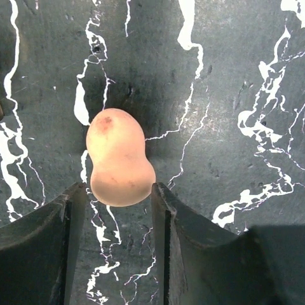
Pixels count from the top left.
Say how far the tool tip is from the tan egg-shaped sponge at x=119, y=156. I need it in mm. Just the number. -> 17
